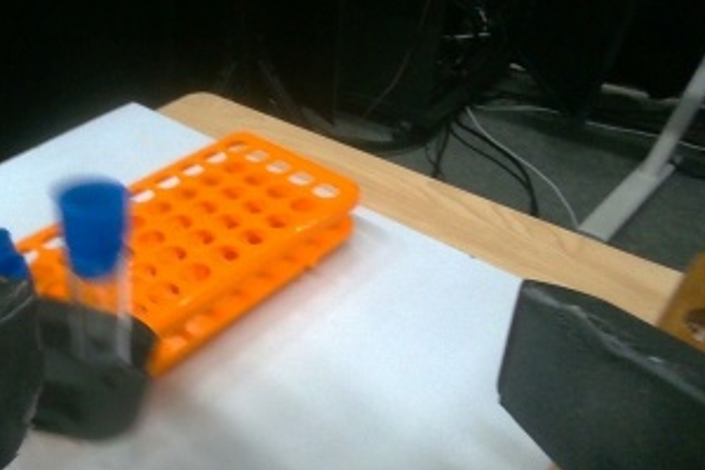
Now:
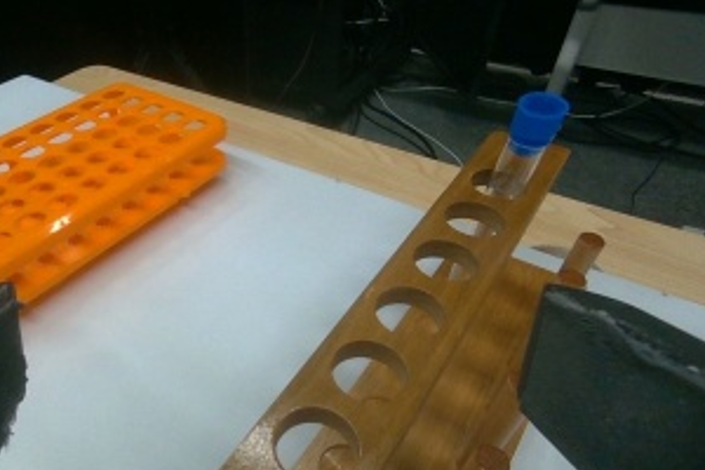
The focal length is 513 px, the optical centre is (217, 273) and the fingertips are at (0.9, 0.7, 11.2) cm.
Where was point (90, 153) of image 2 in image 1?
[219, 216]
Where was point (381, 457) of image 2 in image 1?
out of view
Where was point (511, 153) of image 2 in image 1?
out of view
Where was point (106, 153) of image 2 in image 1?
[236, 217]
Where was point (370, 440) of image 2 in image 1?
out of view
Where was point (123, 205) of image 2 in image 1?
[255, 275]
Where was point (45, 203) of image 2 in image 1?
[179, 270]
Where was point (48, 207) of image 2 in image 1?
[182, 275]
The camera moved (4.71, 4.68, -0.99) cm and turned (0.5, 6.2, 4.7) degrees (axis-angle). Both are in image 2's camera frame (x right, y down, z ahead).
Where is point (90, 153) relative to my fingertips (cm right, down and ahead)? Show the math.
In image 1: (219, 216)
Lens distortion: small
Corrected for the turn = (219, 216) rotated by (-0.5, -6.2, -4.7) degrees = (159, 223)
Disparity in y = 223 − 153 = 70 px
Pixels from centre = 223 − 273 = -50 px
Depth = (focal length × move down − pixels from centre × move ahead) / disparity = (513 × 4.68 − (-50) × (-0.99)) / 70 = (2400.84 − 49.5) / 70 = 2351.34 / 70 = 33.6 cm
Right of the camera = (x − centre x) × depth / focal length = (90 − 217) × 33.6 / 513 = -8.3 cm
Down from the camera = (y − centre y) × depth / focal length = (153 − 273) × 33.6 / 513 = -7.9 cm
Offset = (right, down, depth) − fingertips = (-8.3, -7.9, 33.6) − (0.9, 0.7, 11.2) = (-9.2, -8.6, 22.4) cm
Would the fingertips close on that exact spot? no
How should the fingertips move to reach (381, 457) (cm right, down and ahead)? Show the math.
In image 1: out of view, so can't triangulate
Depth by eye ≈ 13.5 cm
Right of the camera = (x − centre x) × depth / focal length = (381 − 217) × 13.5 / 513 = 4.3 cm
Down from the camera = (y − centre y) × depth / focal length = (457 − 273) × 13.5 / 513 = 4.8 cm
Offset = (right, down, depth) − fingertips = (4.3, 4.8, 13.5) − (0.9, 0.7, 11.2) = (3.4, 4.1, 2.3) cm
Would the fingertips close on that exact spot? no
